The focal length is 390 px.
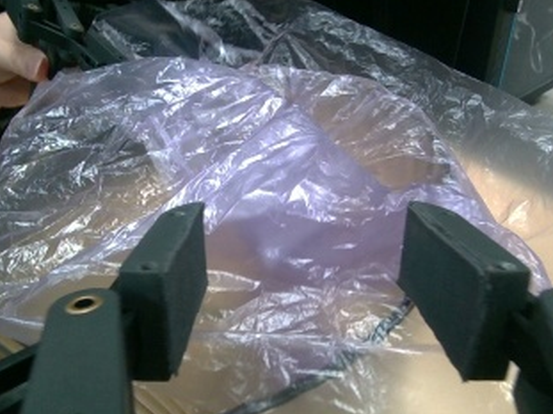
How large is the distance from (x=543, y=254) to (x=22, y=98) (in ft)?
1.690

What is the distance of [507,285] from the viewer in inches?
2.68

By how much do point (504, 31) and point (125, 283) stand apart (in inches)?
64.34

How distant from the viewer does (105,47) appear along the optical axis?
0.227m

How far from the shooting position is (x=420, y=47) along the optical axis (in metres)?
1.459

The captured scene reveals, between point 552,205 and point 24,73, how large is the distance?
21.63 inches

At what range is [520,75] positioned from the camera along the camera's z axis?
62.14 inches

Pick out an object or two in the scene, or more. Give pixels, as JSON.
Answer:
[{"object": "crumpled bag", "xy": [253, 173]}]

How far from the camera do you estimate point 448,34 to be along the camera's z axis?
4.424ft

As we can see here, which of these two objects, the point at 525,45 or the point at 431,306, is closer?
the point at 431,306

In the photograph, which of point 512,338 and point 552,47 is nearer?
point 512,338

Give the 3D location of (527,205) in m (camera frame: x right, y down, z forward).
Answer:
(0.297, -0.002, 0.459)

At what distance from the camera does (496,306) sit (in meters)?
0.069

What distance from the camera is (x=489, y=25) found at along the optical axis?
1.295 m

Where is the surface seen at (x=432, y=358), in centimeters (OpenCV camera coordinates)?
(13.8, 13.4, 34.1)

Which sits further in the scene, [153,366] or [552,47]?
[552,47]

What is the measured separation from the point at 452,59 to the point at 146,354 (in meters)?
1.576

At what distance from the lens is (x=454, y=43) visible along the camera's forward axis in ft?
4.433
